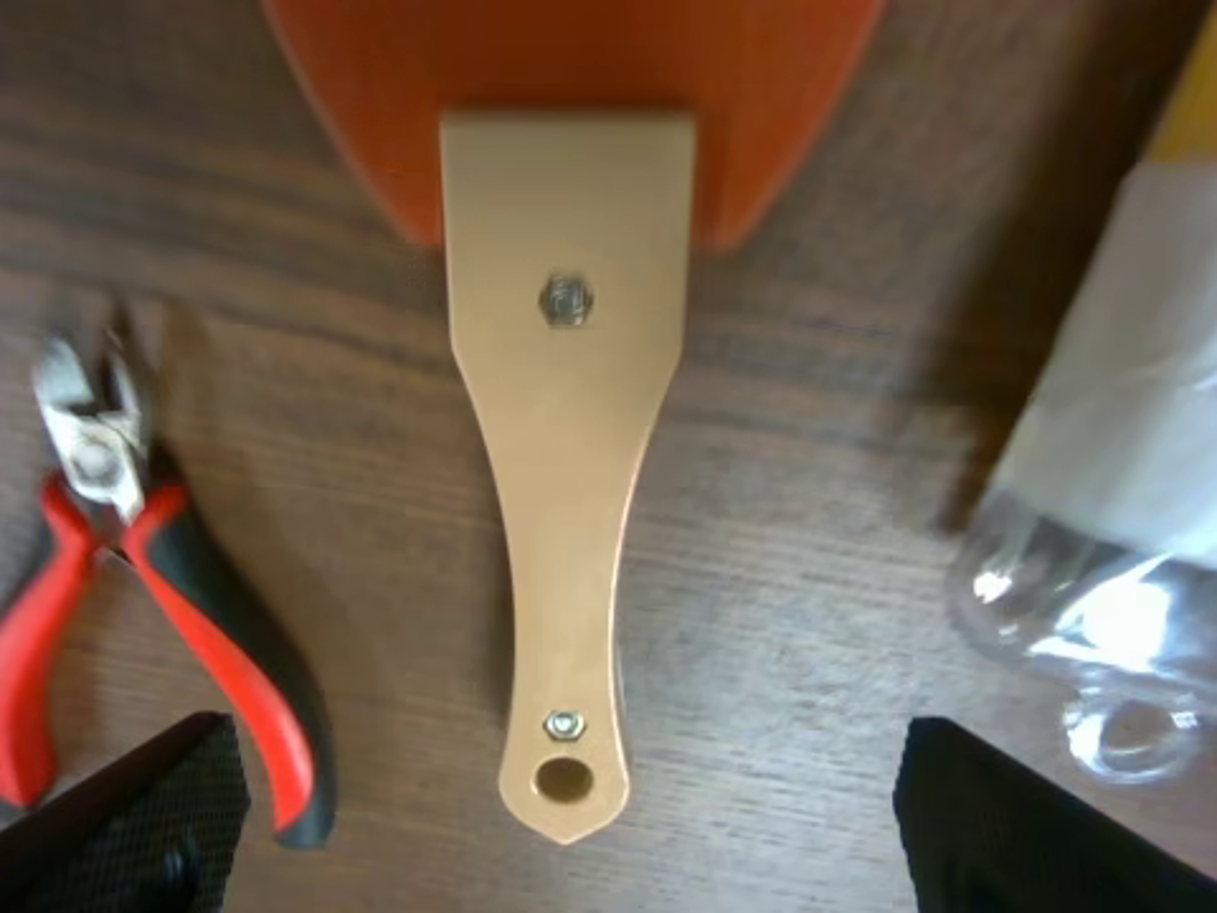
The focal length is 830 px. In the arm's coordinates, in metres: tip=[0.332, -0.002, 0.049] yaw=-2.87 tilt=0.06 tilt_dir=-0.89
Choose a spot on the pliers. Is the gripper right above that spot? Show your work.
Pliers: at (115, 490)
Spot straight below the gripper: (567, 567)
Error right in the image ≈ -0.077 m
Error up in the image ≈ 0.010 m
Image right, in the arm's axes = (cos(yaw), sin(yaw)) = (cos(-2.87), sin(-2.87)) = (-0.963, -0.268)
Image up, in the arm's axes = (-sin(yaw), cos(yaw)) = (0.268, -0.963)
Move = error right × image right + error up × image up = -0.077 × (-0.963, -0.268) + 0.010 × (0.268, -0.963) = (0.077, 0.011) m
Target = tip + move = (0.332, -0.002) + (0.077, 0.011) = (0.409, 0.009) m
Distance to move = √(0.077² + 0.011²) = 0.078 m
Lined up (within 0.02 m)? 0.078 ≥ 0.02, so no
